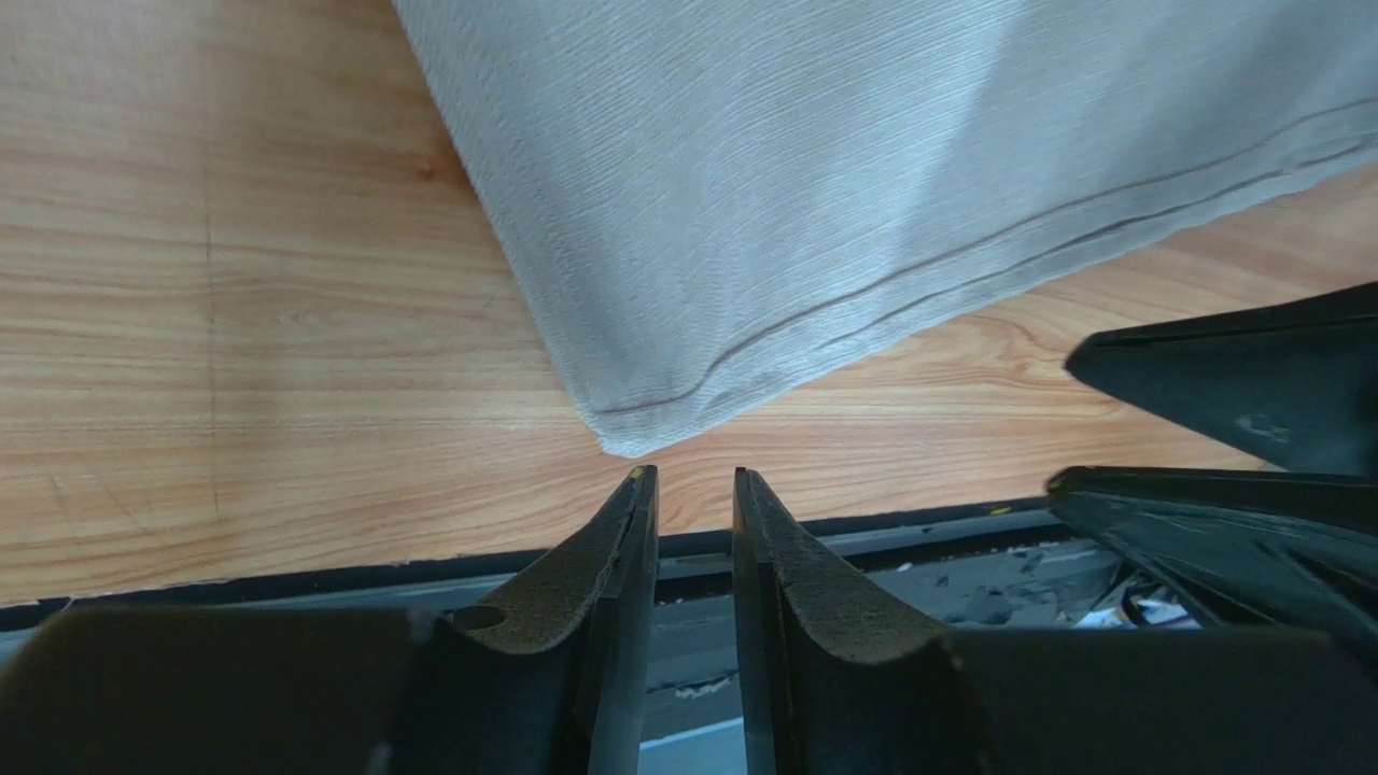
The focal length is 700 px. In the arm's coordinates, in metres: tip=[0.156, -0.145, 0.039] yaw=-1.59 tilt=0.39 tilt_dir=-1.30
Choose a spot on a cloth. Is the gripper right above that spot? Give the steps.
Cloth: pixel (782, 175)
Where the gripper would land: (653, 397)
Error right in the picture ≈ 0.031 m
Error up in the picture ≈ 0.051 m
Picture right, in the arm's axes = (cos(yaw), sin(yaw)) = (cos(-1.59), sin(-1.59)) = (-0.019, -1.000)
Picture up, in the arm's axes = (-sin(yaw), cos(yaw)) = (1.000, -0.019)
Move = error right × picture right + error up × picture up = 0.031 × (-0.019, -1.000) + 0.051 × (1.000, -0.019) = (0.050, -0.032) m
New position = tip + move = (0.156, -0.145) + (0.050, -0.032) = (0.206, -0.177) m
Length of the move = √(0.050² + (-0.032)²) = 0.059 m
Lined up (within 0.02 m)? 0.059 ≥ 0.02, so no
